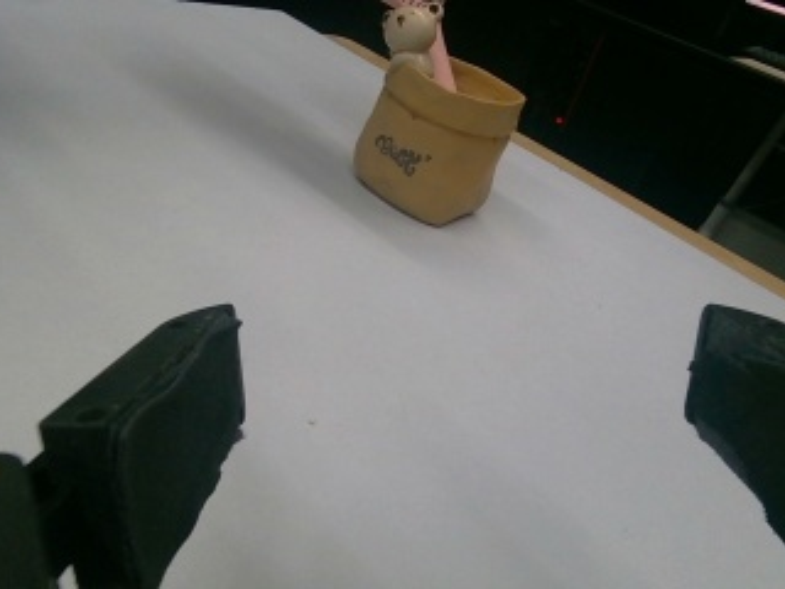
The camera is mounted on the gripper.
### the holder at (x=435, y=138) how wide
Maybe 7.5 centimetres.

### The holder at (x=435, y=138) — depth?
About 28.4 centimetres from the camera.

